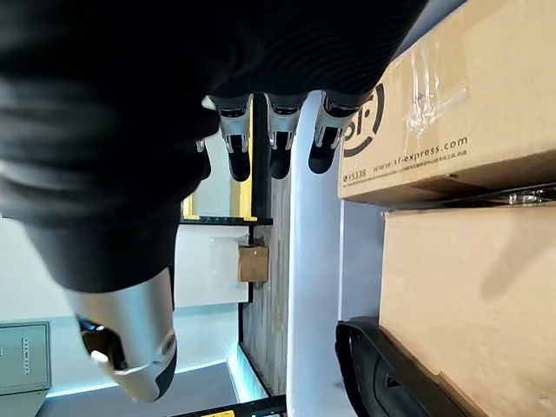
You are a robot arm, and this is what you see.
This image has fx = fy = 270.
The spot at (187, 148) sits sixty-seven millimetres from the camera.
The camera's distance to the spot at (111, 268) comes out to seventy-two millimetres.
Between the spot at (108, 291) and the spot at (510, 145), the one that comes first in depth is the spot at (108, 291).
From the viewpoint of this photo, the spot at (115, 311) is eighty-two millimetres away.
